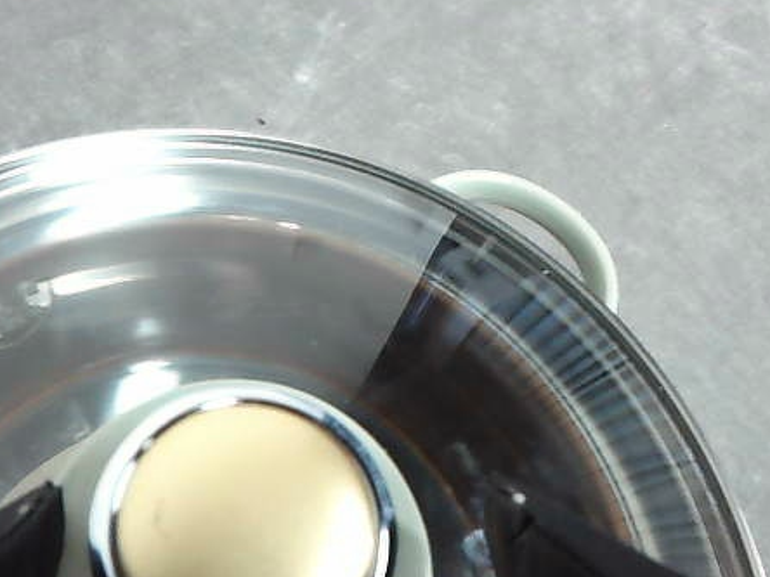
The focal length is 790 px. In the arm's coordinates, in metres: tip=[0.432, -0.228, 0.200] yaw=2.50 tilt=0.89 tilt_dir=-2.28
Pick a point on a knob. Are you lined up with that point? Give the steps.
Knob: at (247, 527)
Going straight down, the gripper lands at: (273, 505)
Gap right in the image: about -0.005 m
Gap up in the image: about -0.007 m
Image right, in the arm's axes = (cos(yaw), sin(yaw)) = (cos(2.50), sin(2.50)) = (-0.801, 0.598)
Image up, in the arm's axes = (-sin(yaw), cos(yaw)) = (-0.598, -0.801)
Move = gap right * image right + gap up * image up = -0.005 * (-0.801, 0.598) + (-0.007) * (-0.598, -0.801) = (0.008, 0.003) m
New position = tip + move = (0.432, -0.228) + (0.008, 0.003) = (0.440, -0.225) m
Length of the move = sqrt(0.008^2 + 0.003^2) = 0.009 m
Lined up (within 0.02 m)? 0.009 < 0.02, so yes
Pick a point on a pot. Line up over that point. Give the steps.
Pot: at (538, 217)
Going straight down, the gripper lands at: (273, 505)
Gap right in the image: about 0.086 m
Gap up in the image: about 0.113 m
Image right, in the arm's axes = (cos(yaw), sin(yaw)) = (cos(2.50), sin(2.50)) = (-0.801, 0.598)
Image up, in the arm's axes = (-sin(yaw), cos(yaw)) = (-0.598, -0.801)
Move = gap right * image right + gap up * image up = 0.086 * (-0.801, 0.598) + 0.113 * (-0.598, -0.801) = (-0.136, -0.039) m
New position = tip + move = (0.432, -0.228) + (-0.136, -0.039) = (0.296, -0.267) m
Length of the move = sqrt((-0.136)^2 + (-0.039)^2) = 0.141 m
Lined up to begin with (within 0.02 m)? 0.141 >= 0.02, so no
